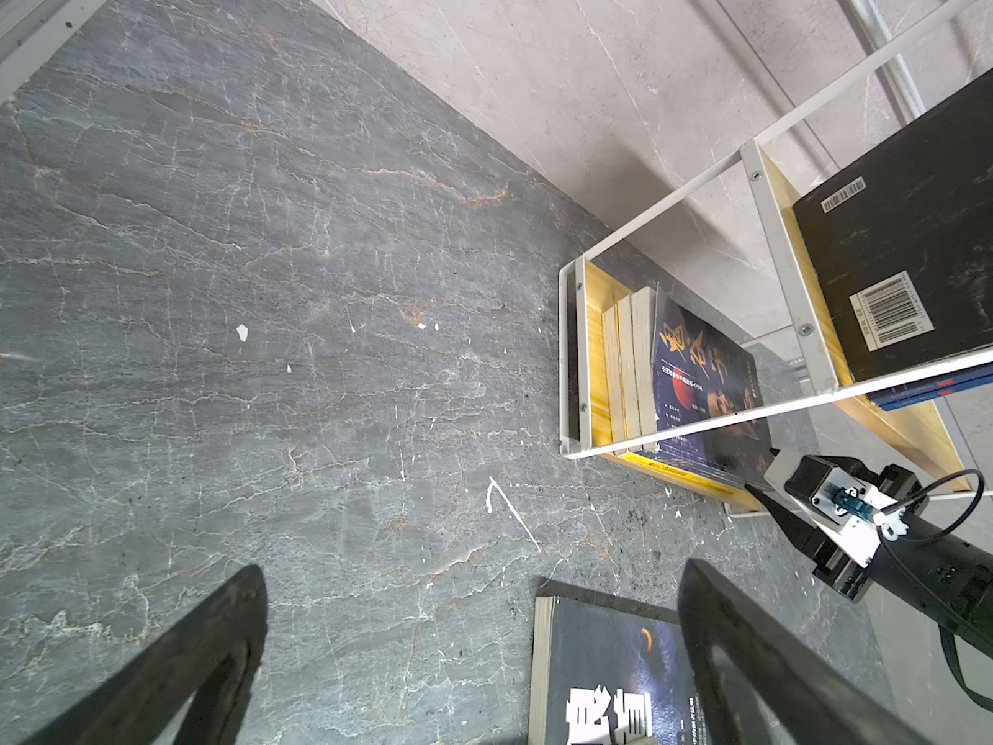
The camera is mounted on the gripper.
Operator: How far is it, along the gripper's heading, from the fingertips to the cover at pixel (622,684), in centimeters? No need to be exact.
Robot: It's 11 cm.
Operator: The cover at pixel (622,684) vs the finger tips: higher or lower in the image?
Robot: The cover at pixel (622,684) is lower in the image.
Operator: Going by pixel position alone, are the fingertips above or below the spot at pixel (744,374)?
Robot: In the photo, the fingertips are below the spot at pixel (744,374).
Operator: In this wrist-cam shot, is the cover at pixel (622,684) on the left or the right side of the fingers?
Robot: It's right for the cover at pixel (622,684).
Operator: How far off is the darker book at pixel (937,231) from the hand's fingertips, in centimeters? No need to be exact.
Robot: 31 cm from the fingertips.
